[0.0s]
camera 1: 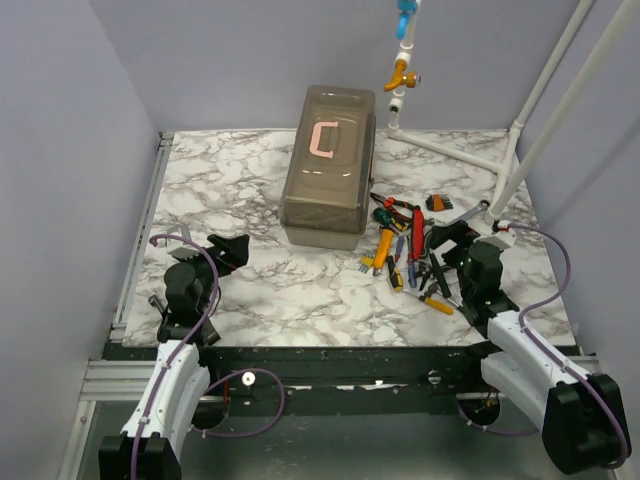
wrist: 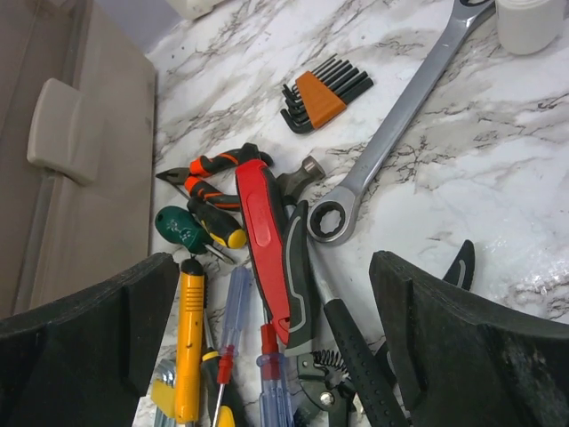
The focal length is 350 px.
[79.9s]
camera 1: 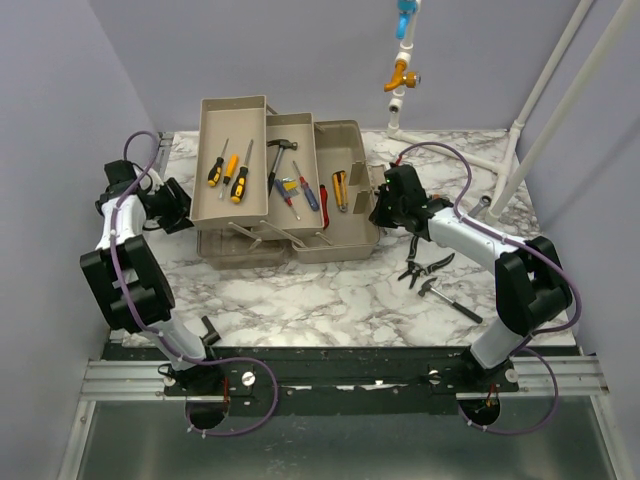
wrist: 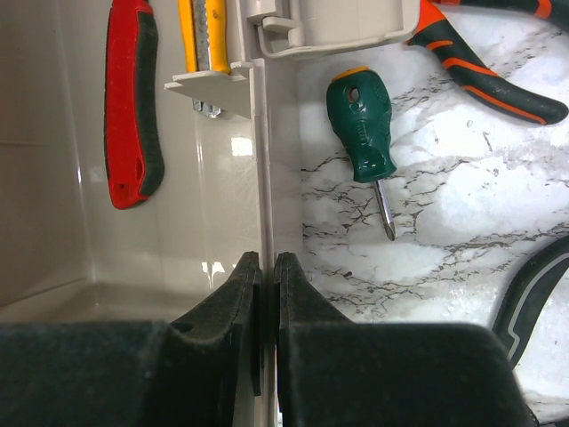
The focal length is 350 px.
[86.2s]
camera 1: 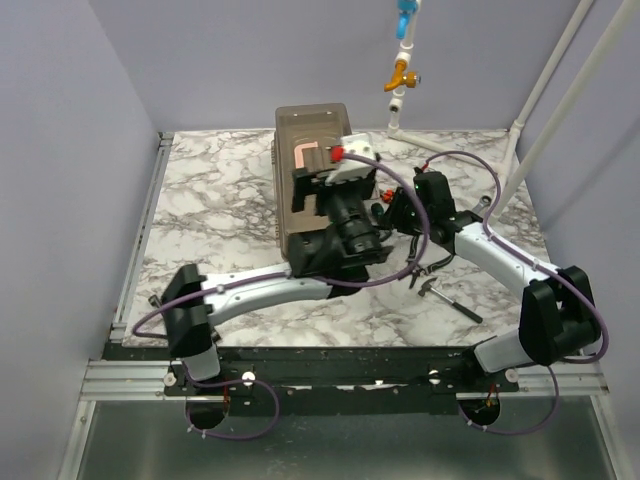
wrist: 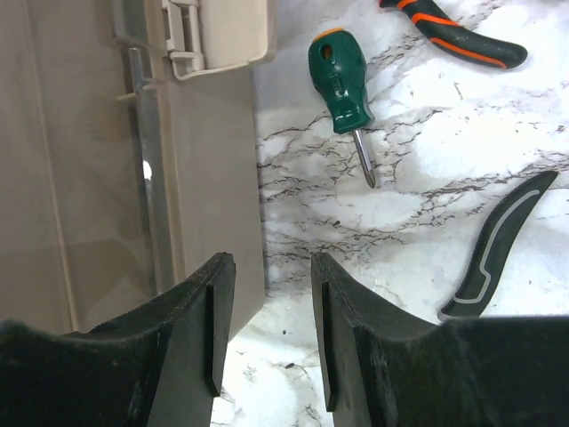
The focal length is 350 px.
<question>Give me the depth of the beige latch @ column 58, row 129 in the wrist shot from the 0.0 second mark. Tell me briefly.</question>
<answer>29.5cm from the camera.</answer>
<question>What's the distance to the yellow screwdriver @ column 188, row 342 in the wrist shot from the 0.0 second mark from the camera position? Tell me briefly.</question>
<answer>26.9cm from the camera.</answer>
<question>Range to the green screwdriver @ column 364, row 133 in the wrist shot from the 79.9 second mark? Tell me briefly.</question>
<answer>18.4cm or so.</answer>
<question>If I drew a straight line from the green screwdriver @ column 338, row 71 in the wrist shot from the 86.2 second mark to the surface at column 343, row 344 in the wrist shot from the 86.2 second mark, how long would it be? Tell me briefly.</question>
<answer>Straight line: 17.3cm.</answer>
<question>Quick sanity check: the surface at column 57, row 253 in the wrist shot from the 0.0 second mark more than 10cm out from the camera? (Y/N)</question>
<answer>Y</answer>
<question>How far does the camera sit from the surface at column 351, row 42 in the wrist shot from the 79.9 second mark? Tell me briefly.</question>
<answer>Estimated at 11.8cm.</answer>
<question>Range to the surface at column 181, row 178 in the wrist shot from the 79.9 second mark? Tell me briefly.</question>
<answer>Close to 24.3cm.</answer>
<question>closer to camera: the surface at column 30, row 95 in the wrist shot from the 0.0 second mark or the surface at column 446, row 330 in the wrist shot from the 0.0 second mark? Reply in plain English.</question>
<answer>The surface at column 446, row 330 in the wrist shot from the 0.0 second mark, I think.</answer>
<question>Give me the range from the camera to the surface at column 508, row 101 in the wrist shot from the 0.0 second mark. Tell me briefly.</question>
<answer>It's 22.7cm away.</answer>
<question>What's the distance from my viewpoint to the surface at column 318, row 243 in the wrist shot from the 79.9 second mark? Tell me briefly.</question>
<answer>Around 23.0cm.</answer>
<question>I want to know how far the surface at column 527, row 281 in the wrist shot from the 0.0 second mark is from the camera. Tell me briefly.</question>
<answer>19.1cm from the camera.</answer>
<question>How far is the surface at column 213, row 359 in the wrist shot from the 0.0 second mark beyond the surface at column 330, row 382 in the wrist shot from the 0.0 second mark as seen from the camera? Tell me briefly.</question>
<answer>I'd say 4.0cm.</answer>
